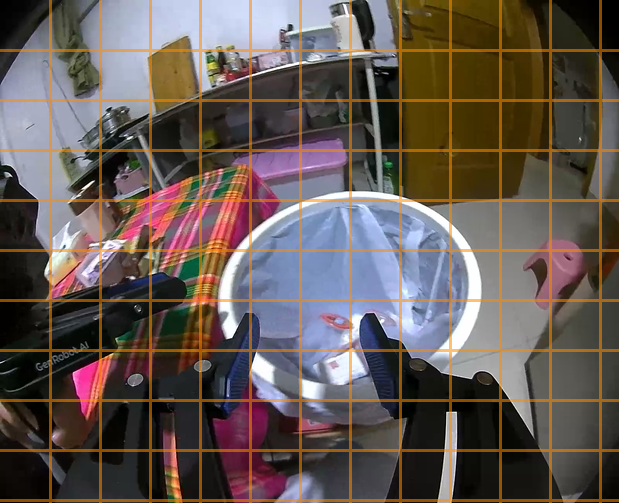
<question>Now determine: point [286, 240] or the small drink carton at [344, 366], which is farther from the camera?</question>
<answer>Point [286, 240].</answer>
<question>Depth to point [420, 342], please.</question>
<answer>23.9 centimeters.</answer>
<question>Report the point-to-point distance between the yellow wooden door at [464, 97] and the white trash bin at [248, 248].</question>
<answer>107.8 centimeters.</answer>
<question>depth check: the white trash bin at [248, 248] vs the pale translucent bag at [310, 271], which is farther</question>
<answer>The pale translucent bag.</answer>
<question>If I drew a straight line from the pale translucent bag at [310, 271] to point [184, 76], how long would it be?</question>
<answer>134.8 centimeters.</answer>
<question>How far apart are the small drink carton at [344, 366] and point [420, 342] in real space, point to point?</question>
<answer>9.2 centimeters.</answer>
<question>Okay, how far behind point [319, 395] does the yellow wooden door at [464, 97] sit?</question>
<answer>52.9 centimeters.</answer>
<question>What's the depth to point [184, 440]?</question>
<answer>4.2 centimeters.</answer>
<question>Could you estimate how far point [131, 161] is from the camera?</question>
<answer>85.7 centimeters.</answer>
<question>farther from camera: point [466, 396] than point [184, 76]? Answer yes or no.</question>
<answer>No.</answer>
